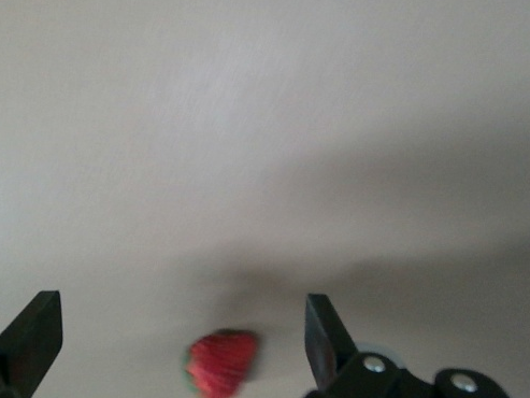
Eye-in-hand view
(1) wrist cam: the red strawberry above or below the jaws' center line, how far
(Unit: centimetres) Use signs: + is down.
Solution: 5
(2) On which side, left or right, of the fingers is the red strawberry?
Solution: right
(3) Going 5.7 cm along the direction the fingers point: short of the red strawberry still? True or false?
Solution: False.
